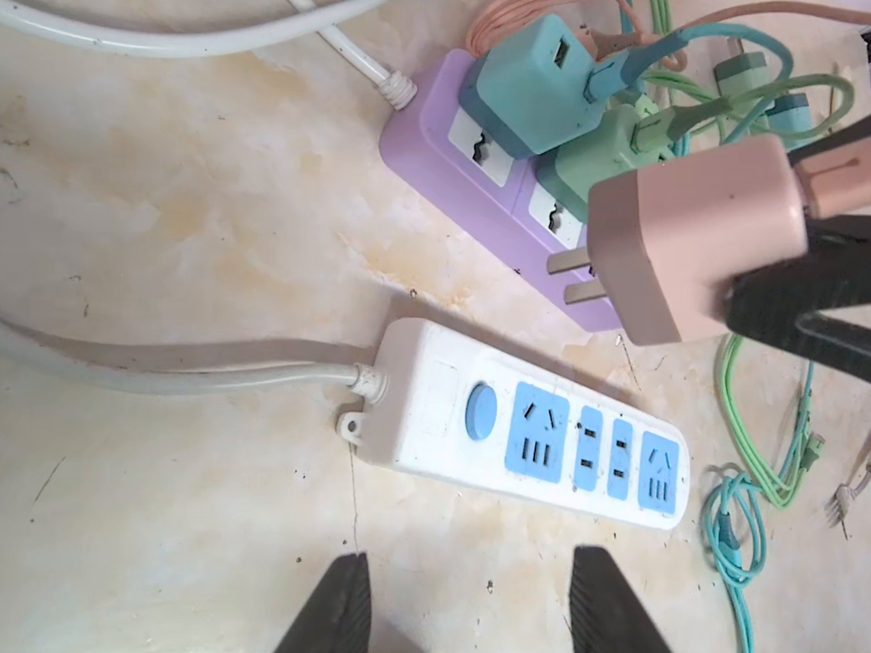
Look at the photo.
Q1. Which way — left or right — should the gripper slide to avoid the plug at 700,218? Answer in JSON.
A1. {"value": "left"}

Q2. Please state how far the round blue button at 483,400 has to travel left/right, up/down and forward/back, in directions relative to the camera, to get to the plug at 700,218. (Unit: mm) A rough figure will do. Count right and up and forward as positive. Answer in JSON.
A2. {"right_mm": 45, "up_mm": 58, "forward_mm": -95}

